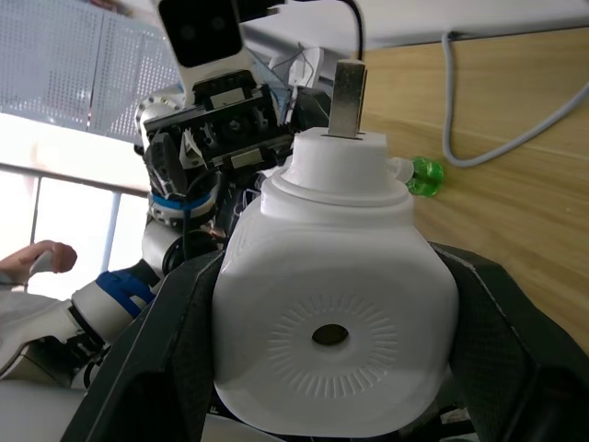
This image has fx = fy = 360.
- the surface at [537, 184] range from camera: 315 mm
- nearest to cam (the surface at [25, 367]|the surface at [206, 267]): the surface at [206, 267]
- the surface at [280, 273] distance from the surface at [206, 267]: 20 mm
- distance camera to the surface at [280, 273]: 72 mm
- depth margin the surface at [524, 145] over the surface at [252, 79]: 130 mm
